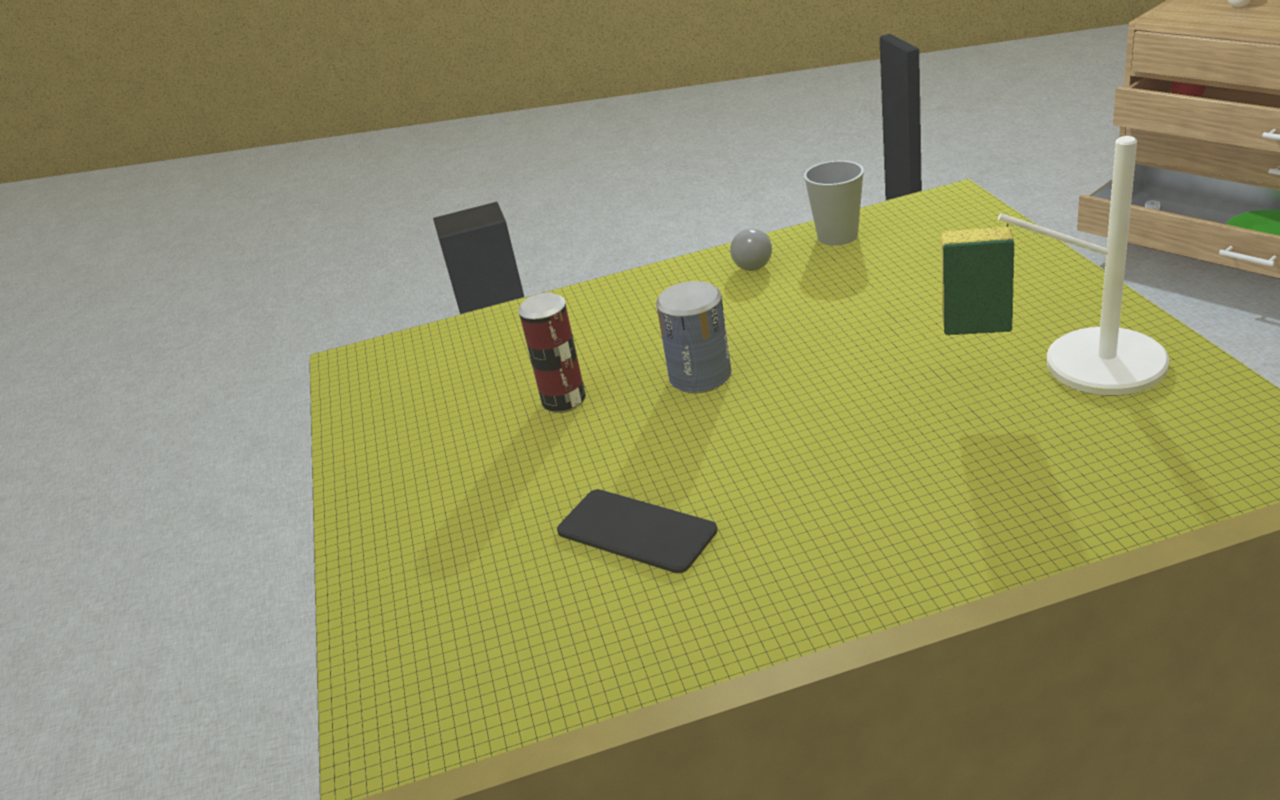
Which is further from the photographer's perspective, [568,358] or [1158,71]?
[1158,71]

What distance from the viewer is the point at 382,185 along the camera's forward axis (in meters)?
4.11

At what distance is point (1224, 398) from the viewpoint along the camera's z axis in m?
1.11

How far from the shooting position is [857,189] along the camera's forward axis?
58.01 inches

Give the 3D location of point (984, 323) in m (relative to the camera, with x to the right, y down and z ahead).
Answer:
(0.358, -0.080, 1.151)

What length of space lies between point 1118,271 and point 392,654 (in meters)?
0.80

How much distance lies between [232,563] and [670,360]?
1493 mm

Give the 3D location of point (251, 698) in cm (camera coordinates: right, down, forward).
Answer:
(-71.4, 54.9, 203.4)

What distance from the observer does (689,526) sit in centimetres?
106.8

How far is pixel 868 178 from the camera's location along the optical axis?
11.443ft

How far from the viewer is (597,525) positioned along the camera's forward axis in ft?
3.58

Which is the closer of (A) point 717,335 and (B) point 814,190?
(A) point 717,335

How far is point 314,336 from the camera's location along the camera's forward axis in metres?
3.19

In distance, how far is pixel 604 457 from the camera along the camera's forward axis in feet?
3.93

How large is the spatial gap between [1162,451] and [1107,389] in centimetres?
10.0

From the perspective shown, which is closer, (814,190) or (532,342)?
(532,342)

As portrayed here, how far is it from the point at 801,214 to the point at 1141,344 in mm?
2219
